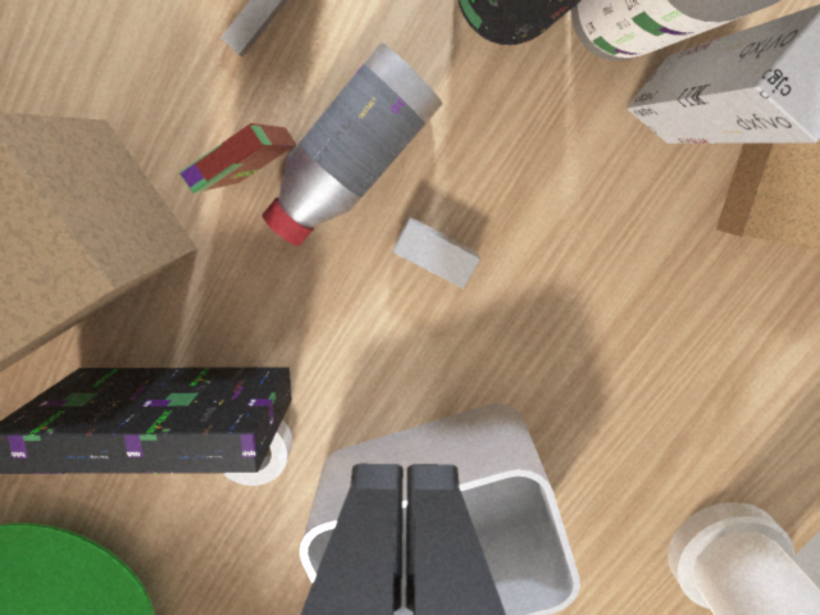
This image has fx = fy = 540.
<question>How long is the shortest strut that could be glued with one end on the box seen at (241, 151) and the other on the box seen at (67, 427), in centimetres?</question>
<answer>13.1 centimetres</answer>
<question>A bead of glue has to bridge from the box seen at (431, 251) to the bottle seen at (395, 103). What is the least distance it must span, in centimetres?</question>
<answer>3.2 centimetres</answer>
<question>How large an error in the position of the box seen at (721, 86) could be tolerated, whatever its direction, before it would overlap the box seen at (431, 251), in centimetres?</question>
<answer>12.9 centimetres</answer>
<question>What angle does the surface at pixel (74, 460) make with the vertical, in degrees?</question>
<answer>90°</answer>
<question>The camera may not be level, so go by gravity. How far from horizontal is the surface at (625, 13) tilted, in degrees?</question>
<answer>90°</answer>
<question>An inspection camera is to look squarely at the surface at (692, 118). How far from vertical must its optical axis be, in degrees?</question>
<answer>90°</answer>
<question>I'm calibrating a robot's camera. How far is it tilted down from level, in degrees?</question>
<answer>73°</answer>
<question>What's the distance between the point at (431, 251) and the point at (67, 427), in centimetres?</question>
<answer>23.8 centimetres</answer>
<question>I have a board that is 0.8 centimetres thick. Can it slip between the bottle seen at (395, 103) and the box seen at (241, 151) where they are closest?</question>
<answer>No</answer>
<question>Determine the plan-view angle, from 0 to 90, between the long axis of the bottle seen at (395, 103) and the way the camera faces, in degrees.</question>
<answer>42°</answer>
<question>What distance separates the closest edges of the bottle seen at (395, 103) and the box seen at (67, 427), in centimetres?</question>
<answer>9.5 centimetres</answer>
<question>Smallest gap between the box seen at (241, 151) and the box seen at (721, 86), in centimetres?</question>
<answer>21.1 centimetres</answer>
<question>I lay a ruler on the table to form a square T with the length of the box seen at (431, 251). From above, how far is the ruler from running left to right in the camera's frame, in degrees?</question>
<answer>63°</answer>
